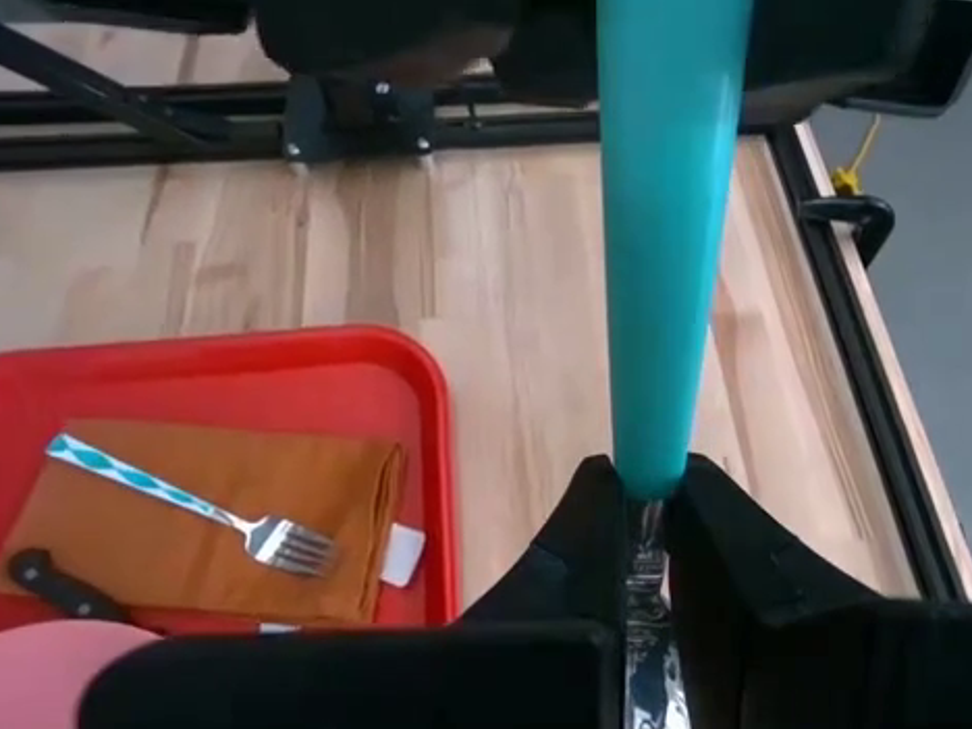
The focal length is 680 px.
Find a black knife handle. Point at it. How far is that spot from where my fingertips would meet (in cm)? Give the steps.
Where the fingertips would meet: pixel (638, 484), depth ≈ 10.9 cm
Black knife handle: pixel (67, 592), depth ≈ 39.1 cm
Forward = object depth − fingertip depth = 39.1 − 10.9 = 28.2 cm
Right of the fingertips ≈ -30.6 cm
Down from the fingertips ≈ 11.3 cm
Straight-line distance = √(forward² + right² + down²) = √(28.2² + (-30.6)² + 11.3²) = 43.1 cm
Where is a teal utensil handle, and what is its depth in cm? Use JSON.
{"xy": [680, 192], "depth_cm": 7.3}
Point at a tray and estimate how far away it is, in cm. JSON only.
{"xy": [343, 379], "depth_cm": 48.5}
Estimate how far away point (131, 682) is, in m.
0.035
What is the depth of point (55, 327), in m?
0.494
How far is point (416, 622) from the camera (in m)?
0.413
